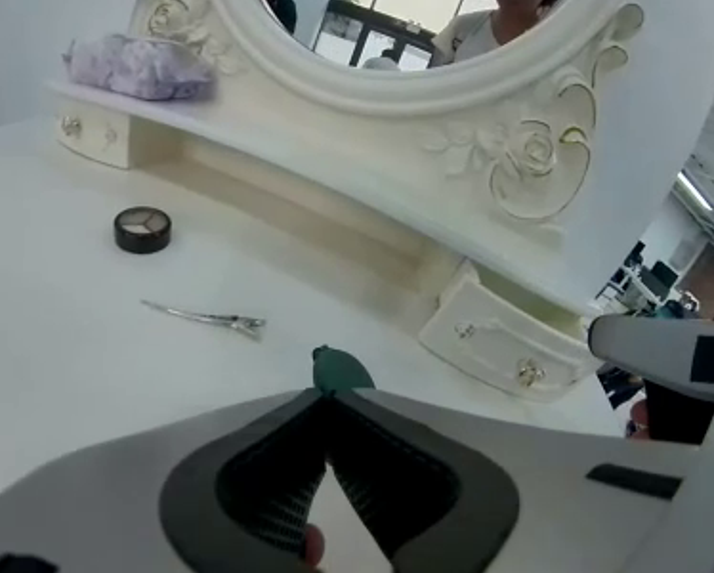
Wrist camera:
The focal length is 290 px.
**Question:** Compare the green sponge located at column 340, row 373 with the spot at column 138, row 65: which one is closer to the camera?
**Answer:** the green sponge located at column 340, row 373

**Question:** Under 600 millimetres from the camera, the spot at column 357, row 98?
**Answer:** yep

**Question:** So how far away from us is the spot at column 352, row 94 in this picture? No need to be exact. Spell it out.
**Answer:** two hundred seventy-nine millimetres

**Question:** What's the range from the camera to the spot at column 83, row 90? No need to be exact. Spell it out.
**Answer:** one hundred ninety-five millimetres

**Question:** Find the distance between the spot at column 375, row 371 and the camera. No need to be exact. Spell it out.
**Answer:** two hundred fifteen millimetres

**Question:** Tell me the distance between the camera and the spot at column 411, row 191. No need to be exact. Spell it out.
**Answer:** three hundred four millimetres

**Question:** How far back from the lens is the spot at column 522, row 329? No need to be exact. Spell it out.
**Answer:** two hundred sixteen millimetres

